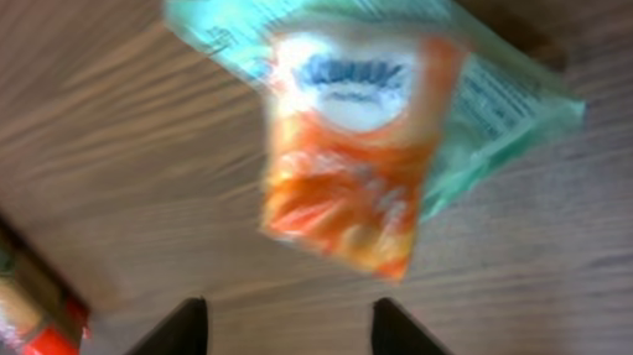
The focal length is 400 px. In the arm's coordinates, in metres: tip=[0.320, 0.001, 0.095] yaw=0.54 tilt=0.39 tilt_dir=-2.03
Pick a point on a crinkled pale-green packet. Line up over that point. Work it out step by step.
Crinkled pale-green packet: at (517, 109)
Where the gripper would land: (328, 221)
Offset right in the image ~ 0.045 m
Offset up in the image ~ 0.031 m
Image right, in the arm's axes = (cos(yaw), sin(yaw)) = (cos(0.54), sin(0.54)) = (0.858, 0.514)
Image up, in the arm's axes = (-sin(yaw), cos(yaw)) = (-0.514, 0.858)
Move = offset right * image right + offset up * image up = 0.045 * (0.858, 0.514) + 0.031 * (-0.514, 0.858) = (0.023, 0.050) m
Target = tip + move = (0.320, 0.001) + (0.023, 0.050) = (0.343, 0.051) m
Length of the move = sqrt(0.023**2 + 0.050**2) = 0.055 m
Lined up before moving (within 0.02 m)? 0.055 >= 0.02, so no
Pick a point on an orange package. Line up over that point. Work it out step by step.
Orange package: at (362, 81)
Where the gripper would land: (328, 221)
Offset right in the image ~ 0.003 m
Offset up in the image ~ 0.042 m
Image right, in the arm's axes = (cos(yaw), sin(yaw)) = (cos(0.54), sin(0.54)) = (0.858, 0.514)
Image up, in the arm's axes = (-sin(yaw), cos(yaw)) = (-0.514, 0.858)
Move = offset right * image right + offset up * image up = 0.003 * (0.858, 0.514) + 0.042 * (-0.514, 0.858) = (-0.019, 0.038) m
Target = tip + move = (0.320, 0.001) + (-0.019, 0.038) = (0.301, 0.039) m
Length of the move = sqrt((-0.019)**2 + 0.038**2) = 0.042 m
Lined up before moving (within 0.02 m)? 0.042 >= 0.02, so no
